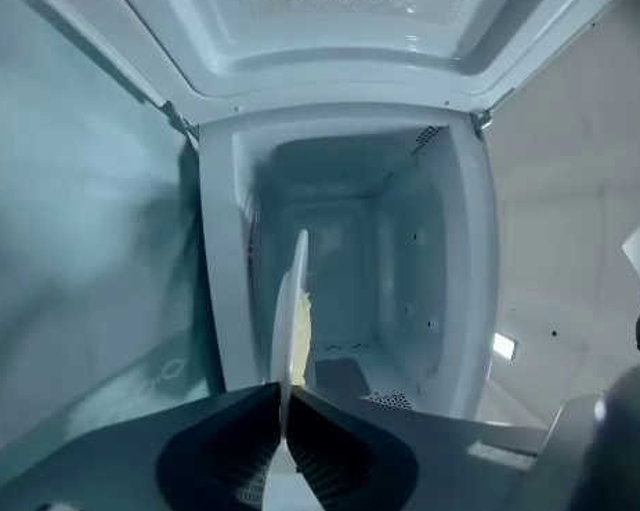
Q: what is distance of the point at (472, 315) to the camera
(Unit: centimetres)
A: The point at (472, 315) sits 17.0 cm from the camera.
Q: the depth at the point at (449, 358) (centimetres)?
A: In camera coordinates, the point at (449, 358) has a depth of 19.5 cm.
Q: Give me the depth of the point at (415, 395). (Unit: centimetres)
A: The estimated depth of the point at (415, 395) from the camera is 25.3 cm.
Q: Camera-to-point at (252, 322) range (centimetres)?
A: The distance between the lens and the point at (252, 322) is 15.9 cm.
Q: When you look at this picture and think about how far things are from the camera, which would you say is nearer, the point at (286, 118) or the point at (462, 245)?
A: From the camera's viewpoint, the closer of the point at (286, 118) and the point at (462, 245) is the point at (286, 118).
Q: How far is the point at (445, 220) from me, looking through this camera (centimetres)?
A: The estimated depth of the point at (445, 220) from the camera is 19.9 cm.
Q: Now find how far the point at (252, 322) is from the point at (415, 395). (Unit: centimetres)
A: The estimated distance from the point at (252, 322) to the point at (415, 395) is 26.1 cm.
